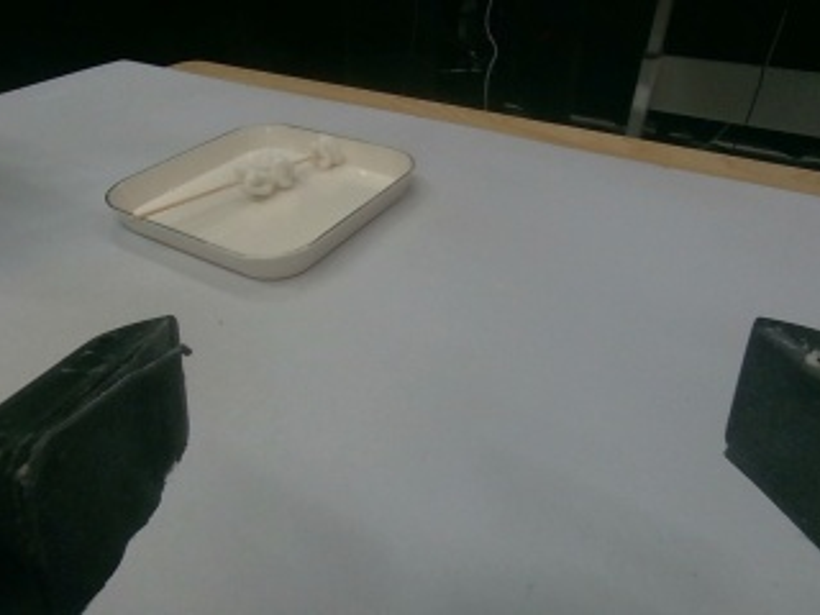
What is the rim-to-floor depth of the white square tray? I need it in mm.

About 17mm.

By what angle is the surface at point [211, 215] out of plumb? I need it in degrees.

About 90°.

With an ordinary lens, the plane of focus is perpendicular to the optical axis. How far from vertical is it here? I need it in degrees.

About 38°.

